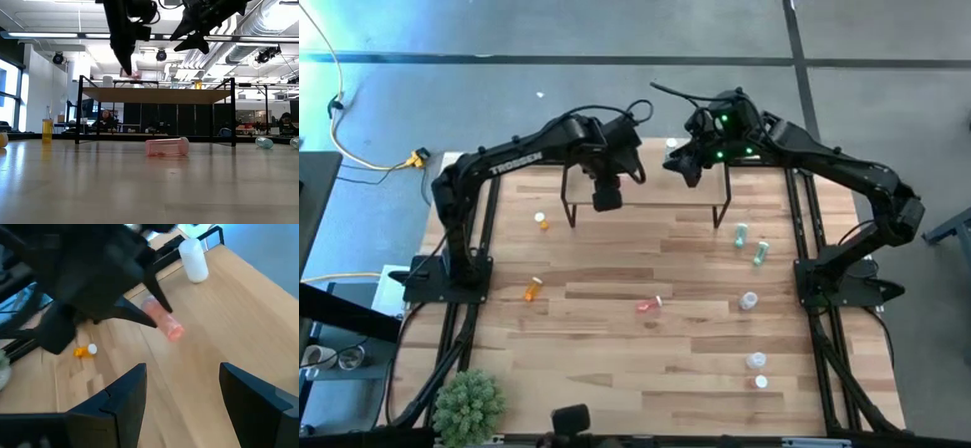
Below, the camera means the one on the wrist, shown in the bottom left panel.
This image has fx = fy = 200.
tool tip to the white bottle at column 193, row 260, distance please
Approximately 22.6 cm
